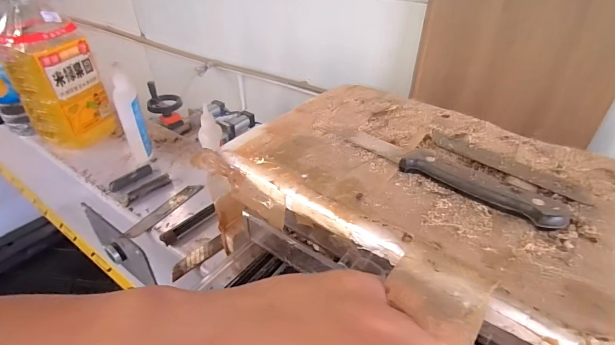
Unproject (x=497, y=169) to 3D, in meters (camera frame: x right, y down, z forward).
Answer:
(0.123, -0.002, 0.224)

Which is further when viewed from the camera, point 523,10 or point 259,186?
point 523,10

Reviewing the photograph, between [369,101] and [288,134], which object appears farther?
[369,101]

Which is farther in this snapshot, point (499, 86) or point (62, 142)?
point (499, 86)

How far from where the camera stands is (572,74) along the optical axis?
3.454ft

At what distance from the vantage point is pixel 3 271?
88.0 centimetres

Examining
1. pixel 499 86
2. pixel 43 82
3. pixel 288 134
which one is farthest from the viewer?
pixel 499 86

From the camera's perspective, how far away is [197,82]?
2126 millimetres

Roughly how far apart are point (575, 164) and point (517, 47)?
107.5cm

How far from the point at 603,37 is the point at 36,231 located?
5.412ft

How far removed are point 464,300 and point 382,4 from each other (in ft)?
4.926

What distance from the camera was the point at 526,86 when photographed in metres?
1.138

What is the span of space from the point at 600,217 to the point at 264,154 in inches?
7.87

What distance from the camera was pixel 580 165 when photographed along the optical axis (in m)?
0.227

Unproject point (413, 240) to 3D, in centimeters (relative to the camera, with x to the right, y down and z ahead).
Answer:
(5.3, 3.4, 17.4)

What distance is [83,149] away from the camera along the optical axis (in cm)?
49.4

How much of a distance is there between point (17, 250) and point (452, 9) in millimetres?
1454

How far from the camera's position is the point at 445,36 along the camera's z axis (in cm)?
118.5

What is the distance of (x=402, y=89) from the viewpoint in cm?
144.8

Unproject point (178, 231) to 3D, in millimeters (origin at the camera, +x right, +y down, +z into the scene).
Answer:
(-130, 60, 351)

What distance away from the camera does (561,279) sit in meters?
0.154

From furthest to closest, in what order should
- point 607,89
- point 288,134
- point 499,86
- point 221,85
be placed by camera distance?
point 221,85 → point 499,86 → point 607,89 → point 288,134

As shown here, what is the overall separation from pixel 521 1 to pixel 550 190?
1101 mm
